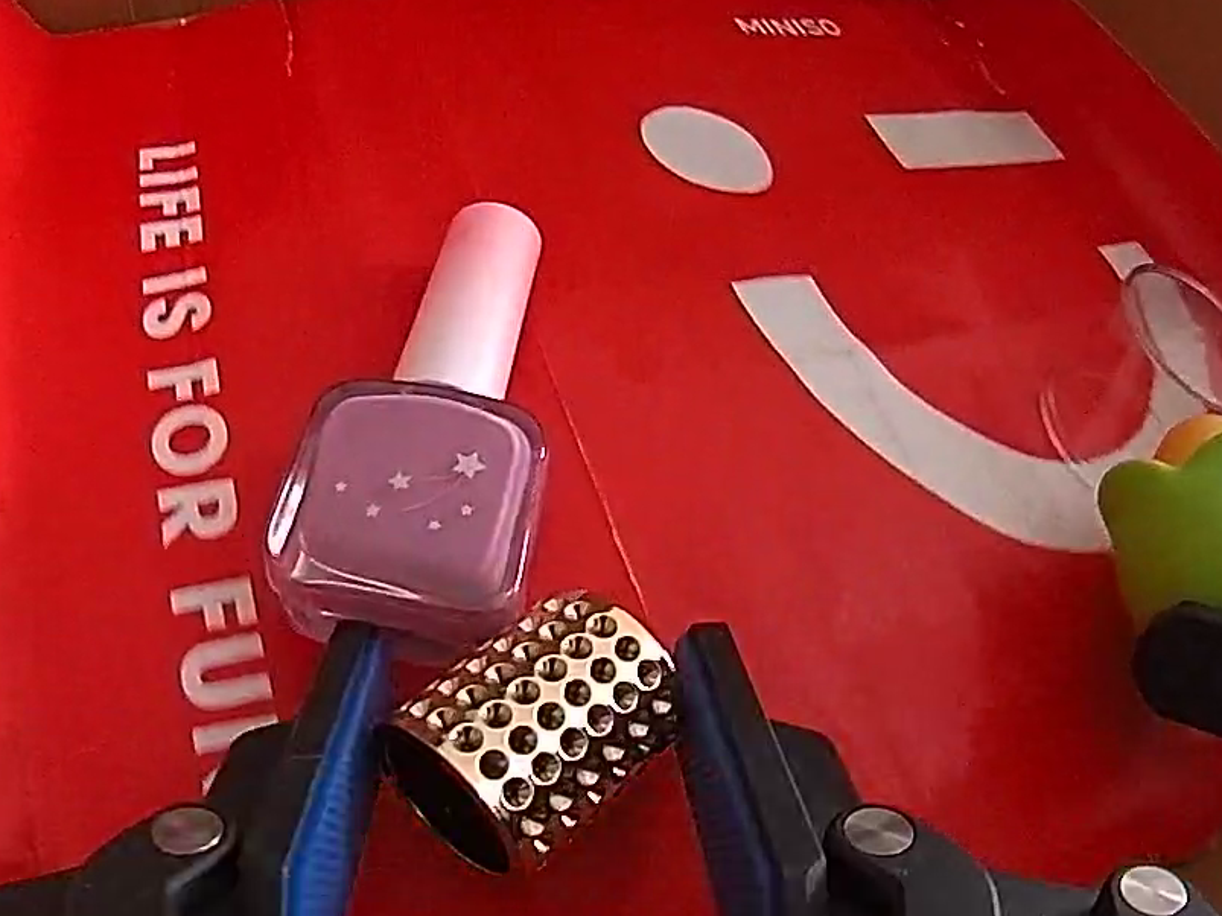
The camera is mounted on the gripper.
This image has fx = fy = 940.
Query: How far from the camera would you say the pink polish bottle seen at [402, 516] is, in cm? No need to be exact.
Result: approx. 12 cm
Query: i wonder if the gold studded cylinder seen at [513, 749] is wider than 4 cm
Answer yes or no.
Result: no
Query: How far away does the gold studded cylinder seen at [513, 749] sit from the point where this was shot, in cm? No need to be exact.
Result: approx. 10 cm
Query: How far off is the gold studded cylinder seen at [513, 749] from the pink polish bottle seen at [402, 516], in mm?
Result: approx. 37 mm
